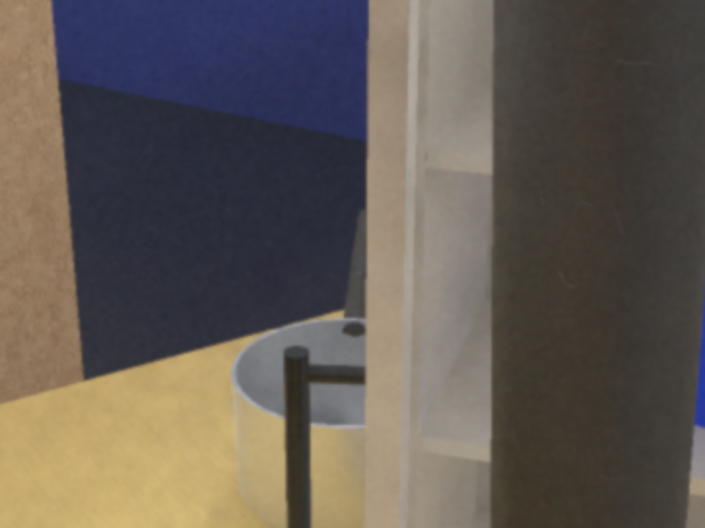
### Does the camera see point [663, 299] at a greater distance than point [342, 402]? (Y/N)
N

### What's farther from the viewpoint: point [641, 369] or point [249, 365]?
point [249, 365]

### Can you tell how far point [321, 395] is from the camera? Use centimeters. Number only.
111.9

